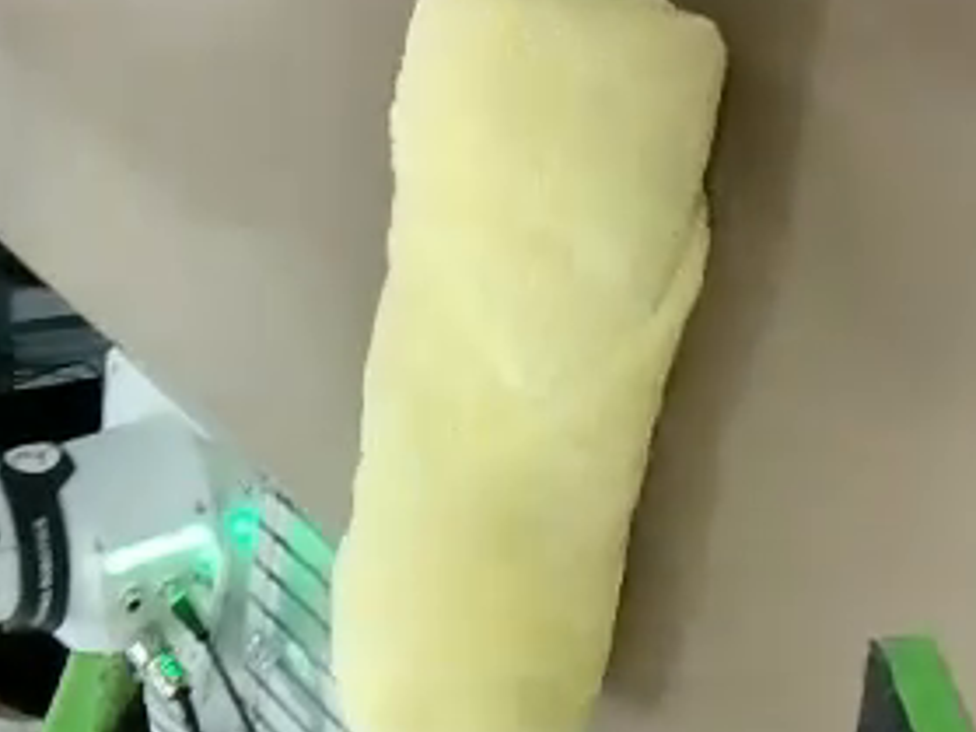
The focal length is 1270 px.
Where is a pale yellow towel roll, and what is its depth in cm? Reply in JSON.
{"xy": [561, 85], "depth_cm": 28.8}
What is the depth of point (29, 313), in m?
2.153
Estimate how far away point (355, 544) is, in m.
0.342
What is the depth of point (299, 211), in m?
0.488
